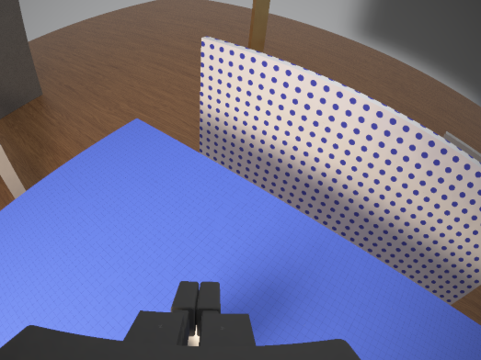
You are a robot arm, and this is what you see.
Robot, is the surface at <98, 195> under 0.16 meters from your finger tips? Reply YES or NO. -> NO
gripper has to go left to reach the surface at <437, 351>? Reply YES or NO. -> NO
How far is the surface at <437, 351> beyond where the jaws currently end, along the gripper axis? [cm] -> 12.6 centimeters in the pointing direction.
